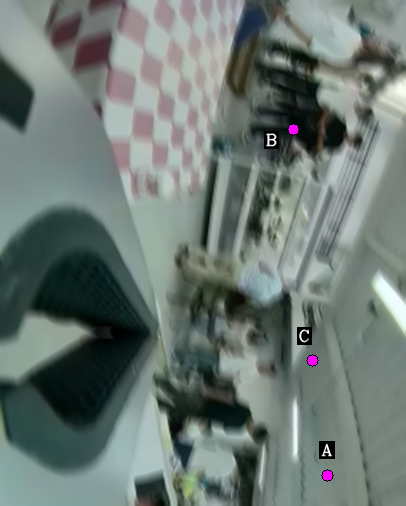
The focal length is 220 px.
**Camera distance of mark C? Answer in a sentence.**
Along the camera's viewing axis, mark C is 414 cm out.

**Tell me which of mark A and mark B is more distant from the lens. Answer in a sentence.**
Of mark A and mark B, the one farther from the camera is mark B.

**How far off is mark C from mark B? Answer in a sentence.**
The actual distance between mark B and mark C is close to 465 cm.

